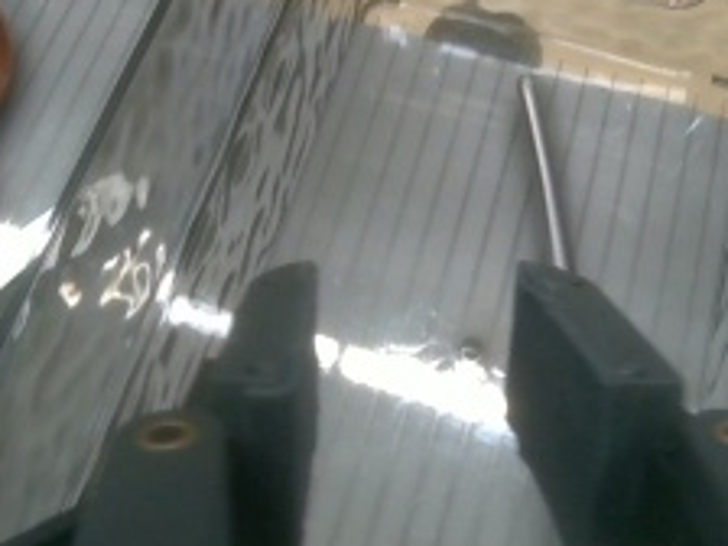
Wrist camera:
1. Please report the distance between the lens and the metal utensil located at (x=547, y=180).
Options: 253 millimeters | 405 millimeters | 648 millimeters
253 millimeters
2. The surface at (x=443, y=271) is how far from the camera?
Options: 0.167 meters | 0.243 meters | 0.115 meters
0.243 meters
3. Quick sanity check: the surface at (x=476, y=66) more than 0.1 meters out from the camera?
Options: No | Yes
Yes
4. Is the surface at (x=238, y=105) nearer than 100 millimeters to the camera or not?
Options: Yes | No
No
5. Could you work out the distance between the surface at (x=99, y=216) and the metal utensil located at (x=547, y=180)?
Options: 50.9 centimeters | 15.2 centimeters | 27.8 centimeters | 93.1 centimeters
15.2 centimeters
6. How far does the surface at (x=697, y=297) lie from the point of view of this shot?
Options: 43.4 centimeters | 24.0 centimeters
24.0 centimeters
